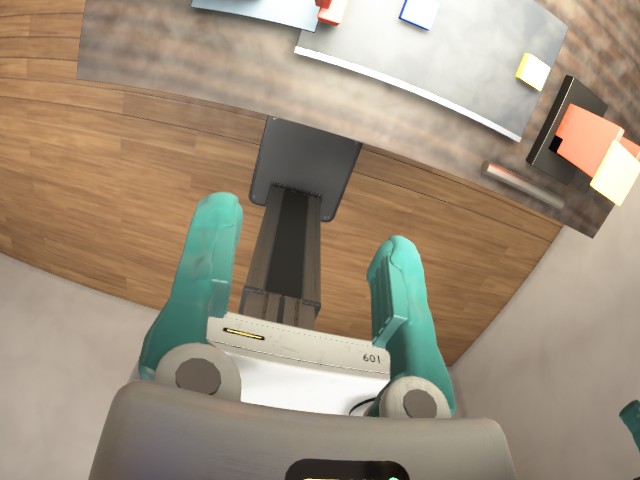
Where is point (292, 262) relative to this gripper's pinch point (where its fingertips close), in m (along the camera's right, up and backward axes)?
(-0.081, -0.070, -0.907)

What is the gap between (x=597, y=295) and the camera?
1.426m

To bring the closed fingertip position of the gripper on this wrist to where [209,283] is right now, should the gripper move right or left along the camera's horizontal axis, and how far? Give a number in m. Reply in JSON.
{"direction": "left", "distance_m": 0.024}

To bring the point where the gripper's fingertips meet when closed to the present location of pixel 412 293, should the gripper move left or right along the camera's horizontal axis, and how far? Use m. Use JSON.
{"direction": "right", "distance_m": 0.034}

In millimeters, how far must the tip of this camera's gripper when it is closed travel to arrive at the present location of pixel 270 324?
392

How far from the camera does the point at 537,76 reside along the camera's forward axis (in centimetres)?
38.2

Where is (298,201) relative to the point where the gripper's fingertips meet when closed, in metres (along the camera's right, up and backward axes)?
(-0.084, 0.159, -1.236)

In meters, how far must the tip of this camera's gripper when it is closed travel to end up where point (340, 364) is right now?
0.387

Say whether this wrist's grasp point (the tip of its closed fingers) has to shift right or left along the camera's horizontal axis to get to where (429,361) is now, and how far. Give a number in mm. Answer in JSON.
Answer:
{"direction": "right", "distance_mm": 34}

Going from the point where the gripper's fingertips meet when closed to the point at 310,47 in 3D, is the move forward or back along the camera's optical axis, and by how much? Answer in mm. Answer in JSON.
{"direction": "forward", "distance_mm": 273}

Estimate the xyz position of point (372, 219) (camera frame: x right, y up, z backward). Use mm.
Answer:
(288, 112, -1806)

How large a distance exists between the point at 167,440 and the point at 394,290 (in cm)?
8.0

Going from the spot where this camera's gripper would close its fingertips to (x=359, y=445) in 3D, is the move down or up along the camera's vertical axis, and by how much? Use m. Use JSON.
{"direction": "down", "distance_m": 0.031}

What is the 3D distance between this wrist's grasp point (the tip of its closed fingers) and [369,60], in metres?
0.381

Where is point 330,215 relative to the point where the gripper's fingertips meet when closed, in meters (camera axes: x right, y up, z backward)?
(0.052, 0.112, -1.384)

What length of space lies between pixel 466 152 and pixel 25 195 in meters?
2.597

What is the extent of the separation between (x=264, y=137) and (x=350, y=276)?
106.6 centimetres

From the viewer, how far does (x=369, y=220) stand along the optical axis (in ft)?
5.936

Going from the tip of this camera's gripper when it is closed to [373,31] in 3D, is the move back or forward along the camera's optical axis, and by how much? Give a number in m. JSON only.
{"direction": "forward", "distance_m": 0.259}

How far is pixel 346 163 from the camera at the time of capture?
1.363m
